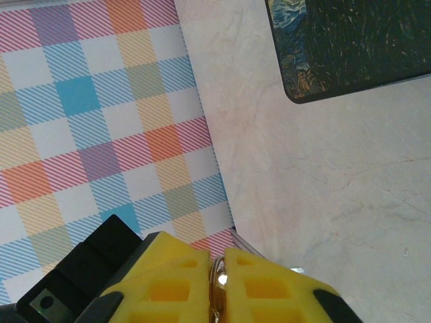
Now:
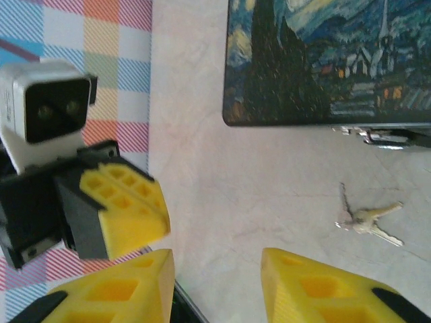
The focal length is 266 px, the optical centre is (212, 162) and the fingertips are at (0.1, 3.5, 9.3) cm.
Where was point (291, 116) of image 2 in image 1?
[394, 69]
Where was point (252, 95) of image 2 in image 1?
[321, 55]
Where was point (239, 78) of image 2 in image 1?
[296, 40]
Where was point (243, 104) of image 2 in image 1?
[310, 71]
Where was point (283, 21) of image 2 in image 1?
out of view
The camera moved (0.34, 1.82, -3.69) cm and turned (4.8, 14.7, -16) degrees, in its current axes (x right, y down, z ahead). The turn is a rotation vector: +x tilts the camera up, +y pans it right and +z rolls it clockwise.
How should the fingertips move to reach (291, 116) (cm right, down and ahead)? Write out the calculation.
Same point in image 1: (394, 69)
Lens distortion: small
Corrected for the turn = (394, 69) rotated by (-4.8, -14.7, 16) degrees = (318, 140)
Disparity in x = 318 - 291 = 27 px
Pixels from centre = 318 - 212 = 106 px
Depth = (focal length * move right - pixels from centre * move ahead) / disparity = (266 * 0.34 - 106 * (-3.69)) / 27 = (90.44 - (-391.14)) / 27 = 481.58 / 27 = 17.8 cm
Right of the camera = (x - centre x) * depth / focal length = (291 - 212) * 17.8 / 266 = 5.3 cm
Down from the camera = (y - centre y) * depth / focal length = (116 - 162) * 17.8 / 266 = -3.1 cm
From the fingertips = (right, down, depth) - fingertips = (5.3, -3.1, 17.8) - (0.1, 3.5, 9.3) = (5.2, -6.6, 8.5) cm
Between the fingers? no
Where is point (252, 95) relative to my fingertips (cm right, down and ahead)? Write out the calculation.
Same point in image 1: (321, 55)
Lens distortion: small
Corrected for the turn = (321, 55) rotated by (-4.8, -14.7, 16) degrees = (266, 108)
Disparity in x = 266 - 252 = 14 px
Pixels from centre = 266 - 212 = 54 px
Depth = (focal length * move right - pixels from centre * move ahead) / disparity = (266 * 0.34 - 54 * (-3.69)) / 14 = (90.44 - (-199.26)) / 14 = 289.7 / 14 = 20.7 cm
Right of the camera = (x - centre x) * depth / focal length = (252 - 212) * 20.7 / 266 = 3.1 cm
Down from the camera = (y - centre y) * depth / focal length = (95 - 162) * 20.7 / 266 = -5.2 cm
From the fingertips = (right, down, depth) - fingertips = (3.1, -5.2, 20.7) - (0.1, 3.5, 9.3) = (3.0, -8.7, 11.4) cm
Between the fingers? no
